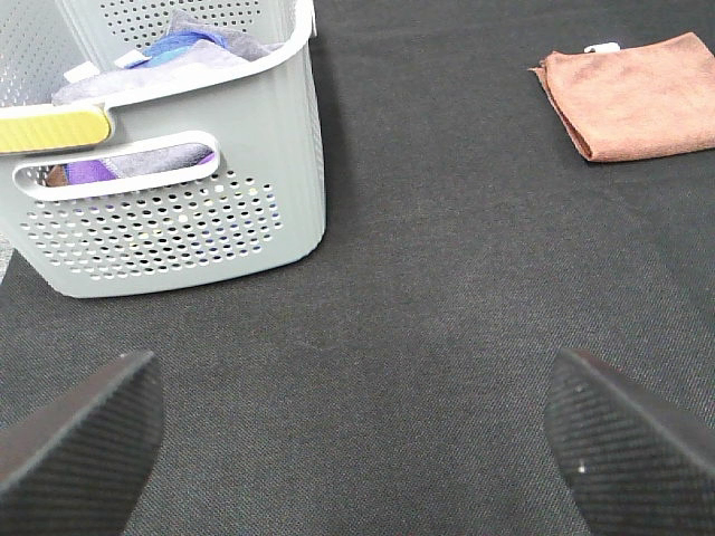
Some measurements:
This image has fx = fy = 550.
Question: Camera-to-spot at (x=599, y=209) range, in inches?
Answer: 17.9 inches

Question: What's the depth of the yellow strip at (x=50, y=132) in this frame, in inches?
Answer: 11.4 inches

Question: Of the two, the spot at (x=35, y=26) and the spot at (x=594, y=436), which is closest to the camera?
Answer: the spot at (x=594, y=436)

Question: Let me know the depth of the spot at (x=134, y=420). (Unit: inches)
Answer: 3.9 inches

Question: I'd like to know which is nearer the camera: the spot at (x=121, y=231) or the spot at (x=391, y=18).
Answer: the spot at (x=121, y=231)

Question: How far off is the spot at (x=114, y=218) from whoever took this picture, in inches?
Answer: 14.0 inches

